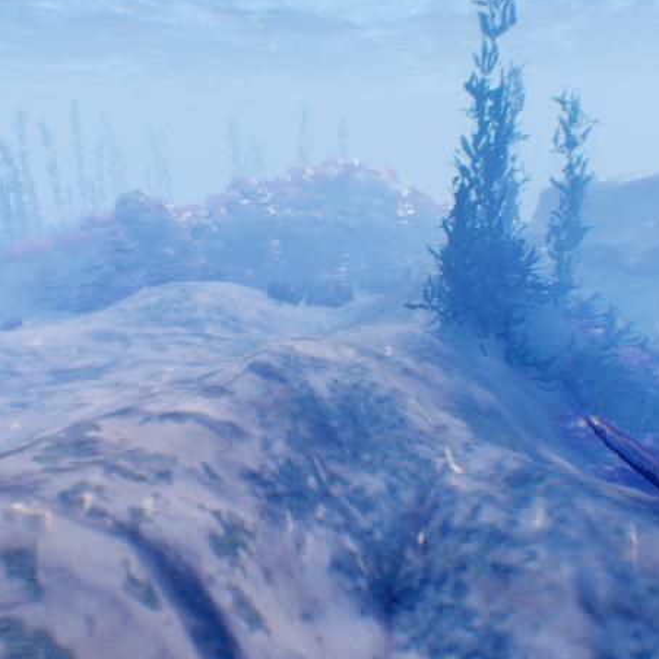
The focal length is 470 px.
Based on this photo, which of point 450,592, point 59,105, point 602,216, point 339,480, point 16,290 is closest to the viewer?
point 450,592

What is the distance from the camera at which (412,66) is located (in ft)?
143

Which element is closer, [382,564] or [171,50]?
[382,564]

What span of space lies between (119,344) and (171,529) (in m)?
8.19

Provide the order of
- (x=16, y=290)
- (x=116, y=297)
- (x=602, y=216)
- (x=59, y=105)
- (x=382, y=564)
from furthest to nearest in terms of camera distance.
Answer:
(x=59, y=105) → (x=602, y=216) → (x=16, y=290) → (x=116, y=297) → (x=382, y=564)

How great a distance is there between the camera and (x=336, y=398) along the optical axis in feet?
19.0

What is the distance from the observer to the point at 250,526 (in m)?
4.00

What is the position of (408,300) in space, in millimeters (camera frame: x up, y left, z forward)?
(719, -1755, 11037)

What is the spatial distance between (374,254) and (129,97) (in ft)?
182

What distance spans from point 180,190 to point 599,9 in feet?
172

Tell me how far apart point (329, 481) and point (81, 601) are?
2694 mm

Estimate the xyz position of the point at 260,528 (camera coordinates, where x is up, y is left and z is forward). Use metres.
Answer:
(-1.66, 0.61, 4.09)

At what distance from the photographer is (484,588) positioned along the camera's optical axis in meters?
4.24

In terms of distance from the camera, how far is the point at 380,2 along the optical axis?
2393cm

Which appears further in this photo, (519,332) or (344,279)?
(344,279)

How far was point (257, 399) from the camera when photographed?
526 cm

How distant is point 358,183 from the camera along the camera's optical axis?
911 inches

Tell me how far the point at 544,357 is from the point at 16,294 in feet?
52.8

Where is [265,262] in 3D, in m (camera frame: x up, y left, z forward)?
(2.71, 2.63, 18.26)

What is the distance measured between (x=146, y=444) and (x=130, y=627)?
149 cm

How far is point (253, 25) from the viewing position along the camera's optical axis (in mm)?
27079

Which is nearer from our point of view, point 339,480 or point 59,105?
point 339,480

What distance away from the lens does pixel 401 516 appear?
4.94 meters
